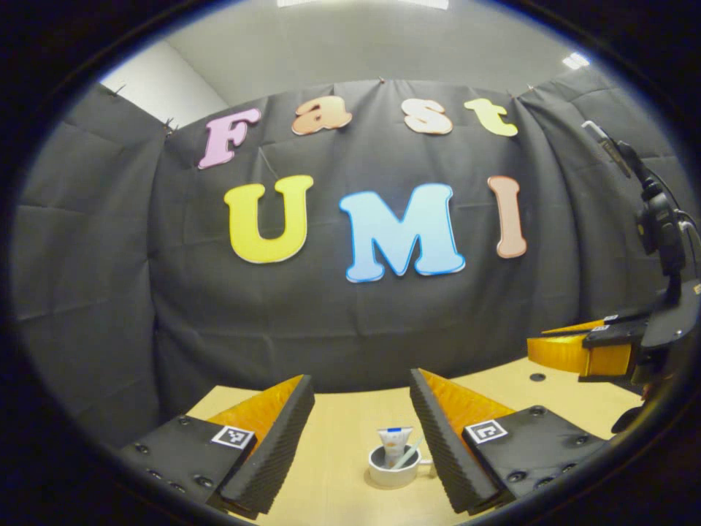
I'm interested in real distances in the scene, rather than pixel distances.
The straight-line distance between the spot at pixel [504, 261] and the spot at pixel [252, 261] is 87.1 cm.
The offset in depth of the spot at pixel [253, 175] relative to the spot at pixel [277, 431] is 71.1 cm.
The spot at pixel [179, 326] is at a depth of 72.6 cm.
The depth of the spot at pixel [361, 188] is 75.6 cm.
Relative to the camera, the spot at pixel [504, 261] sits at a depth of 68.2 cm.
